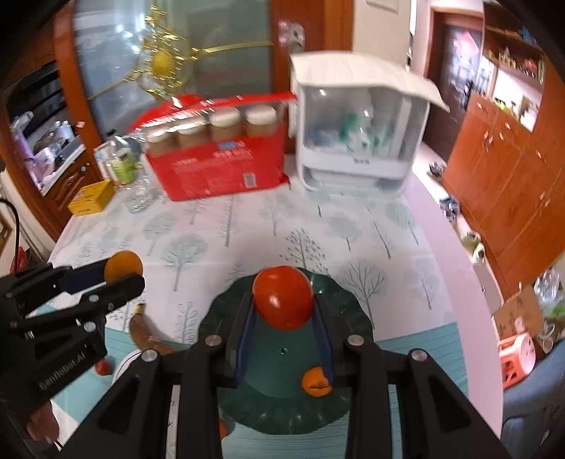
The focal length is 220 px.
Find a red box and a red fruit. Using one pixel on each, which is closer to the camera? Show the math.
Red box: pixel (240, 165), depth: about 40.8 cm
Red fruit: pixel (283, 293), depth: about 10.5 cm
Comparison: 10.5 < 40.8
Closer: red fruit
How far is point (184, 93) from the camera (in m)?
0.439
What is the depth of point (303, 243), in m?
0.388
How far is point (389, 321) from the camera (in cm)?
29.2
